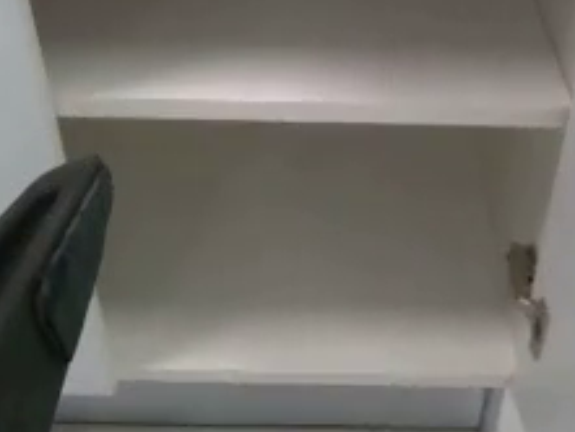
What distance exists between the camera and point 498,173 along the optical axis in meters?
0.836

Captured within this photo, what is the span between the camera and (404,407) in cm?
85.0

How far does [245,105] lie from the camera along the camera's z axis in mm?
601

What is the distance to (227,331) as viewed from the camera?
80.5cm

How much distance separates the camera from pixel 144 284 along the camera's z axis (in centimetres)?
84.9

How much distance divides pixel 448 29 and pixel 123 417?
507 mm

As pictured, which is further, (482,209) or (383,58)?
(482,209)

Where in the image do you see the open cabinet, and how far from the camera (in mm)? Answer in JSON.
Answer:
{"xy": [308, 87], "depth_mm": 611}

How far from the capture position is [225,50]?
65.3 centimetres

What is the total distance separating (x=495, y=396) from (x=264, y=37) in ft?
1.399

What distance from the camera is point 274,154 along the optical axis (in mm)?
954

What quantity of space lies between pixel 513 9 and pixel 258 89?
24.3 centimetres

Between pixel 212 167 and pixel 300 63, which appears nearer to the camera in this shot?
pixel 300 63

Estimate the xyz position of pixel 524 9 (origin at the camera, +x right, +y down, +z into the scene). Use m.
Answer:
(0.199, -0.175, 0.695)

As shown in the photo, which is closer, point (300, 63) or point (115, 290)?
point (300, 63)

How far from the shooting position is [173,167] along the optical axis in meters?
0.950

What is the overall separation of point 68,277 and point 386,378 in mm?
677

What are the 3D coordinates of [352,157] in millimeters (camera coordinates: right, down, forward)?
(72, -65, 943)
